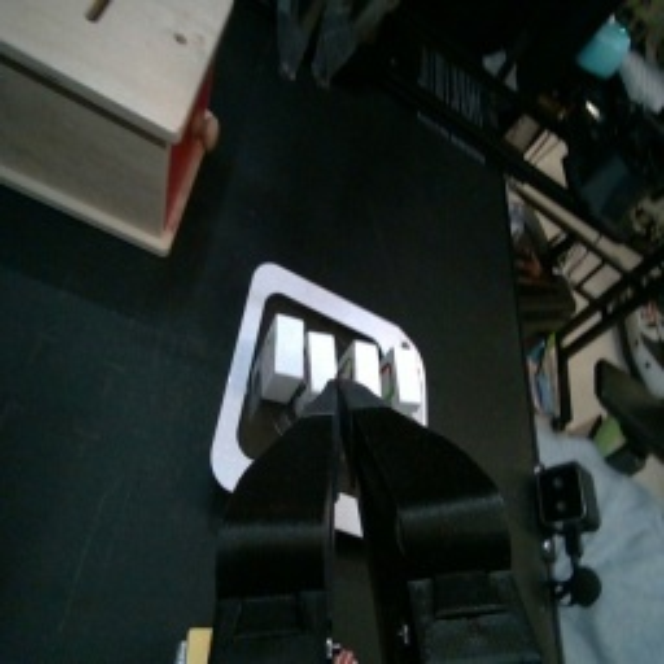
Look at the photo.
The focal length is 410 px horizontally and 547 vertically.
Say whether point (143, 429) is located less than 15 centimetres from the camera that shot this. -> no
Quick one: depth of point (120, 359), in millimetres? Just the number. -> 295
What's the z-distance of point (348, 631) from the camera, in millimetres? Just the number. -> 289
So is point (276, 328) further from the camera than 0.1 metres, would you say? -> yes
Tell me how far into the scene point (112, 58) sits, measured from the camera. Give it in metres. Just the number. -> 0.264
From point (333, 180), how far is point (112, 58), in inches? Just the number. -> 9.3
